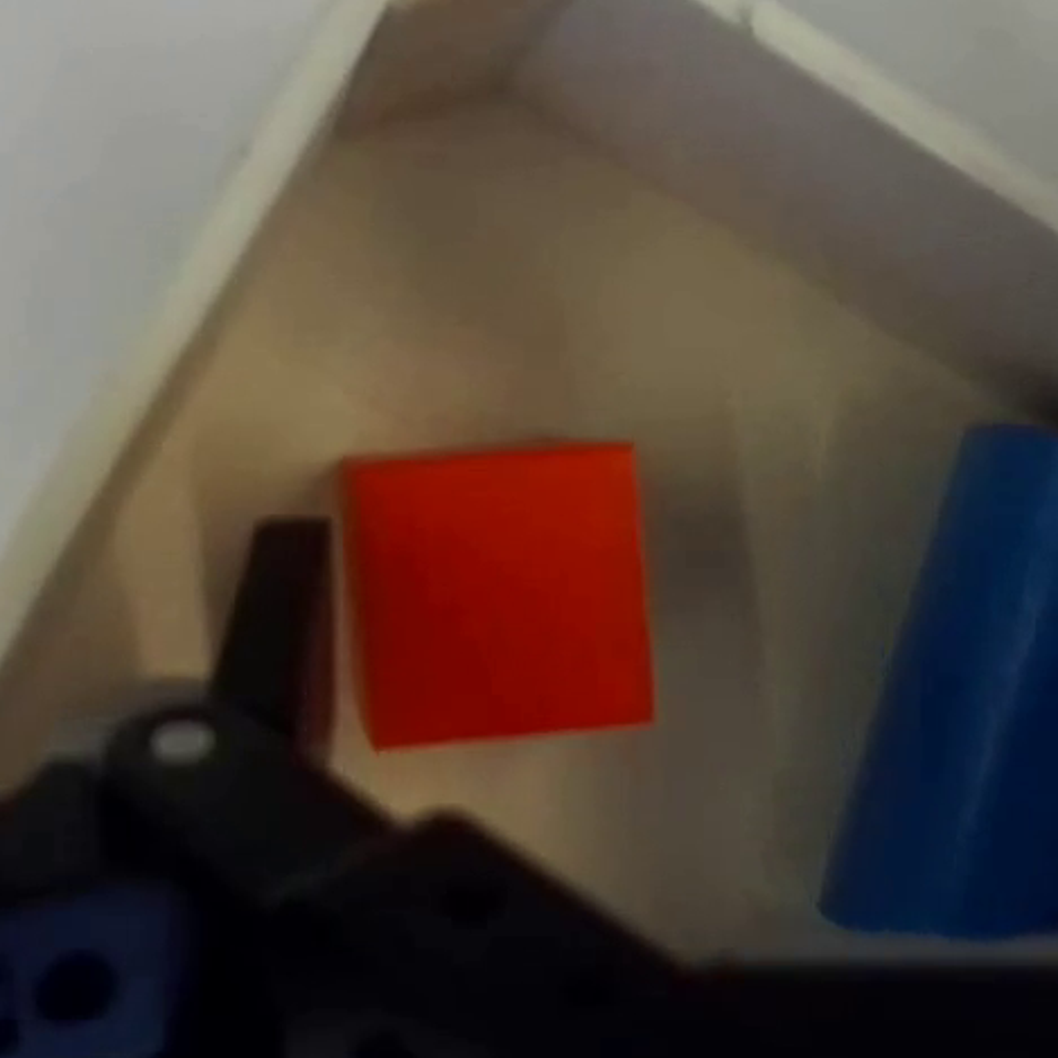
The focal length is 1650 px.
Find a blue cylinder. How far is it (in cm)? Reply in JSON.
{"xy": [1027, 718], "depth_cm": 18.3}
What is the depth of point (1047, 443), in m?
0.184
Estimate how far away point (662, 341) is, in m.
0.202
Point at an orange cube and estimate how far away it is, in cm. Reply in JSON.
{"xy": [486, 531], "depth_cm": 17.3}
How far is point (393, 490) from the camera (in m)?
0.172
